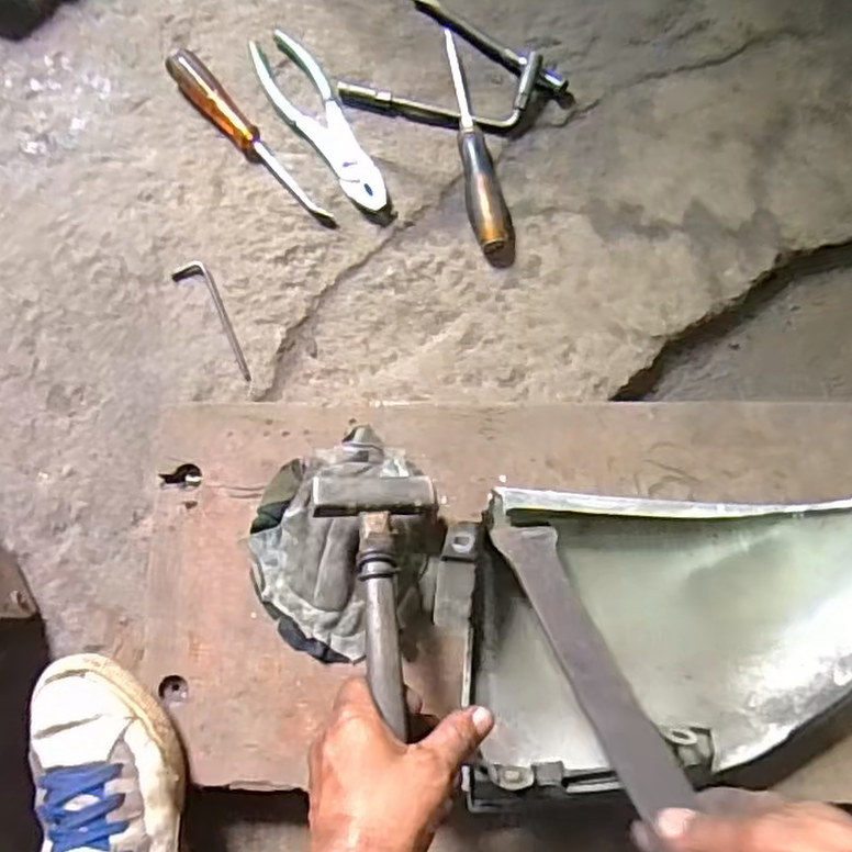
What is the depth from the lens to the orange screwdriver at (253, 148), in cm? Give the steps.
Edge pixels: (179, 48), (330, 228)
True size parallel to the image plane: about 20.4 cm
Apparent size = sqrt((330 - 179)^2 + (228 - 48)^2) = 235 px
Focal length: about 760 px
Distance from the camera = focal length * true size / apparent size = 760 * 20.4 / 235 = 66.0 cm
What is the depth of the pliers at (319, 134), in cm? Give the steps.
Edge pixels: (273, 32), (387, 212)
True size parallel to the image plane: about 18.7 cm
Apparent size = sqrt((387 - 273)^2 + (212 - 32)^2) = 213 px
Distance from the camera = focal length * true size / apparent size = 760 * 18.7 / 213 = 66.7 cm
